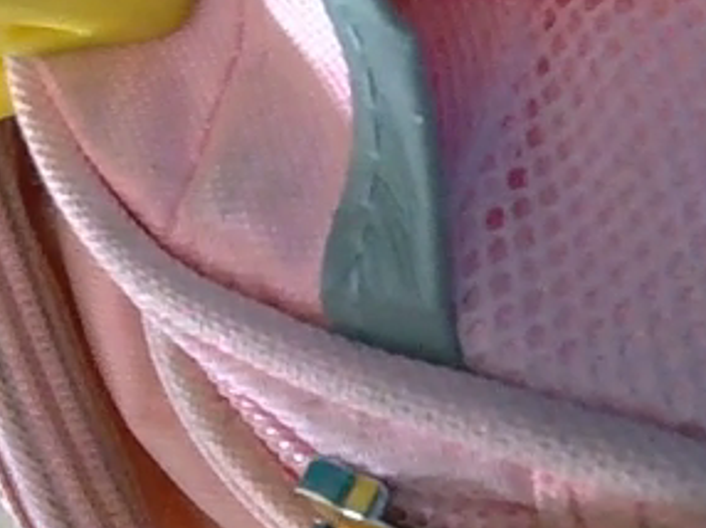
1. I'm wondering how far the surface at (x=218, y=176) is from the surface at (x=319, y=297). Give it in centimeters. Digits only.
1.6
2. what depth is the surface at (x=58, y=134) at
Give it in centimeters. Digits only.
9.0
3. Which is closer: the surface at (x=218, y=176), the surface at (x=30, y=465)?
surface at (x=218, y=176)
